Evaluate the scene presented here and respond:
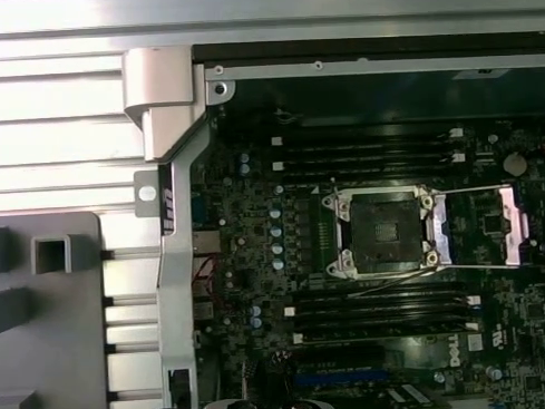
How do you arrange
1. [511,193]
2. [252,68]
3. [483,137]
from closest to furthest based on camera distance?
[252,68]
[511,193]
[483,137]

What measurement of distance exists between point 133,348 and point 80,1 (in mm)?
310

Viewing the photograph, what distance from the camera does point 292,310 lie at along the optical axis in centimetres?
34.4

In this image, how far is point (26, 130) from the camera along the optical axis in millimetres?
371

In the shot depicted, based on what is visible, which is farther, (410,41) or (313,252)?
(313,252)

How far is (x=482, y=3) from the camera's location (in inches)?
16.38

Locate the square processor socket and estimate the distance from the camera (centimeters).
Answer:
[380, 232], 37.1 centimeters

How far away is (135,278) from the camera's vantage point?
37.1 centimetres

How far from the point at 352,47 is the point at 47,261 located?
0.901ft

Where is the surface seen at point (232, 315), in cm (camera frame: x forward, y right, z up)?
(35.6, -3.3, -9.0)

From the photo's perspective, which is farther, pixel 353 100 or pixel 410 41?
pixel 353 100

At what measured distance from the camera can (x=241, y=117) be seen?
0.331 metres

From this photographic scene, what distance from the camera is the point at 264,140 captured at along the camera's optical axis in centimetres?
36.4

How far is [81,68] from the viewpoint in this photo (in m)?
0.379

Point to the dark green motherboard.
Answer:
[252, 264]

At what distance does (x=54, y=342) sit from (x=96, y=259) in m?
0.078

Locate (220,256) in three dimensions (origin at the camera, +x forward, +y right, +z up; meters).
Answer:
(0.358, -0.043, -0.043)

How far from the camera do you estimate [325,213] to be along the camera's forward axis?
0.369m

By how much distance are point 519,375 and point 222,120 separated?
319 millimetres
